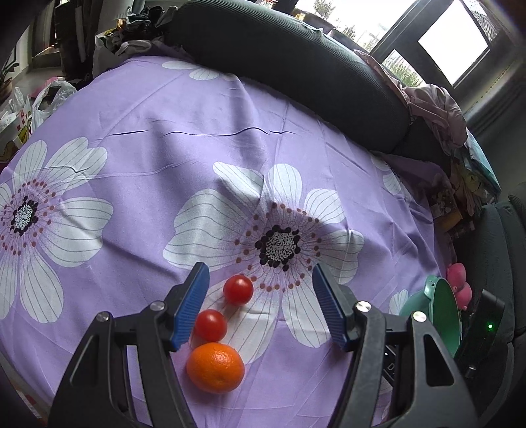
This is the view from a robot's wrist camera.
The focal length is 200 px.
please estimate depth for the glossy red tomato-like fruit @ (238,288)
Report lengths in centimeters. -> About 16.4 cm.
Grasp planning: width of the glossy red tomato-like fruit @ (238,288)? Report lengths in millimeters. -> It's about 26 mm across.
